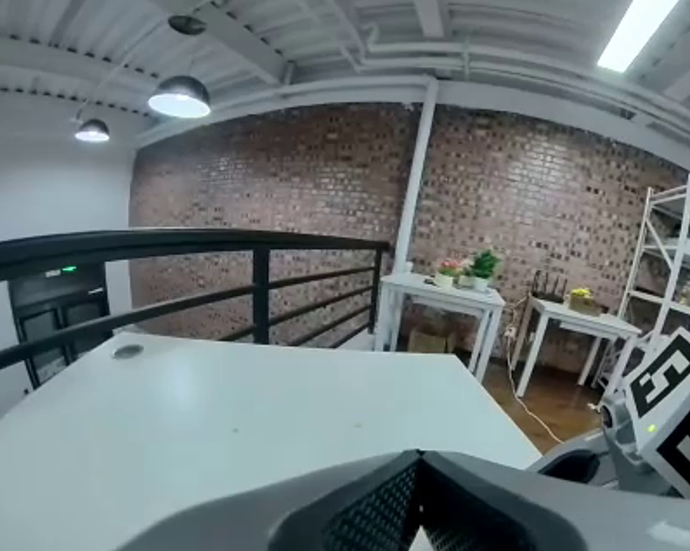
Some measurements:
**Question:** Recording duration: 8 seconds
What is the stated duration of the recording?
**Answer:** 8 seconds.

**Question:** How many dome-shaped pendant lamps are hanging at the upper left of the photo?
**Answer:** Two lamps.

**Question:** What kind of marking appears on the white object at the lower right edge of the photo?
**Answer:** Bold black-and-white geometric markings.

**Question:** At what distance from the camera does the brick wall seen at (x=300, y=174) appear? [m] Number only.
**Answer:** 2.94

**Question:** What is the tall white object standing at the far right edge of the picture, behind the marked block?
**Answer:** It is a white shelving unit with an open frame.

